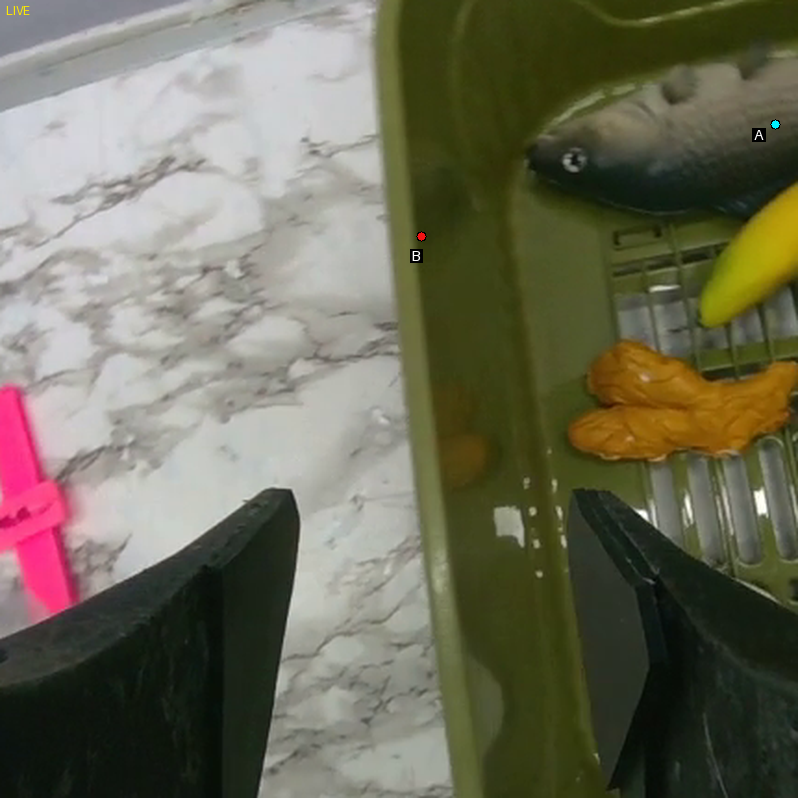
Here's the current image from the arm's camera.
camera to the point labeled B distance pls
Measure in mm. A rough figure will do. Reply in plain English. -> The point labeled B sits about 248 mm away.
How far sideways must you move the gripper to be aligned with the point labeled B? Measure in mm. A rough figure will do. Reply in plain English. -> 7 mm to the left.
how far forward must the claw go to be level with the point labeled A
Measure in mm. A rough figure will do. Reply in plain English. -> 228 mm along the approach axis.
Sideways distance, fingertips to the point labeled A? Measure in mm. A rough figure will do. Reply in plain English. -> Close to 139 mm to the right.
